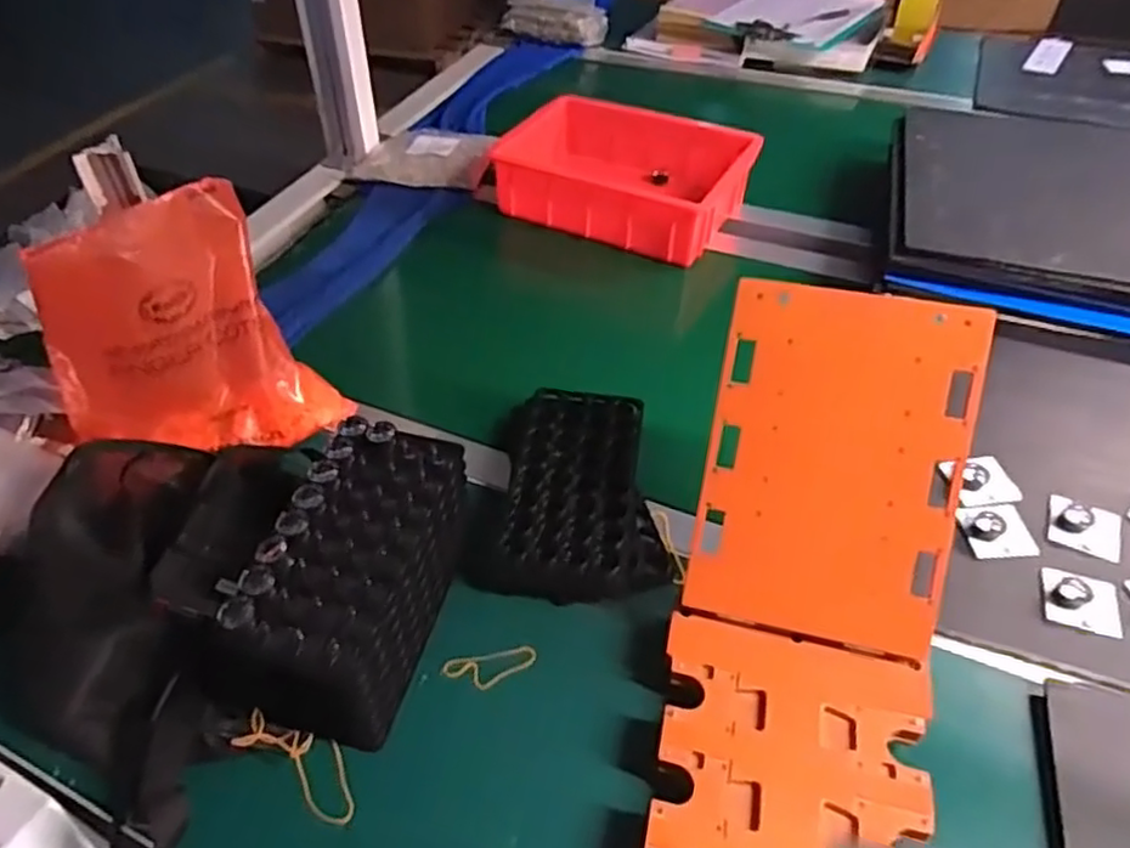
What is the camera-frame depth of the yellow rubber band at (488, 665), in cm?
57.1
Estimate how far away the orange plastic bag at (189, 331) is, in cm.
65.6
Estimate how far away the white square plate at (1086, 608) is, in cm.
57.5
